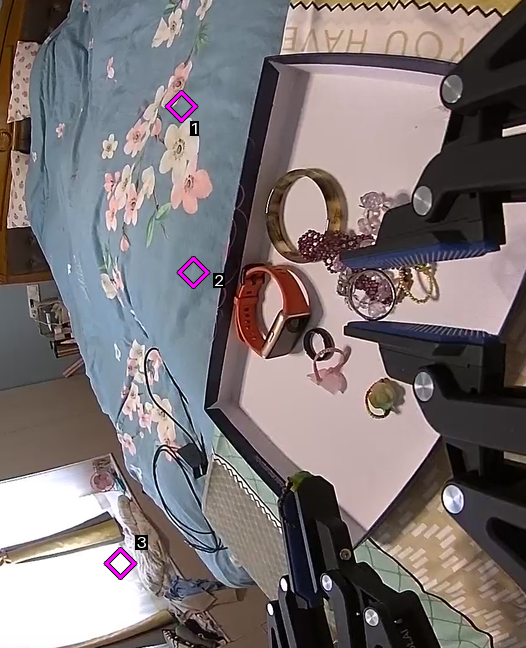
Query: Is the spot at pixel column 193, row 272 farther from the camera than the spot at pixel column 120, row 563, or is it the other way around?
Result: the spot at pixel column 120, row 563
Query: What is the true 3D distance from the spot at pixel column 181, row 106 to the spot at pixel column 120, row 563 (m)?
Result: 2.61 metres
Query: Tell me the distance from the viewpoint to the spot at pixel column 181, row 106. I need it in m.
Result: 0.46 metres
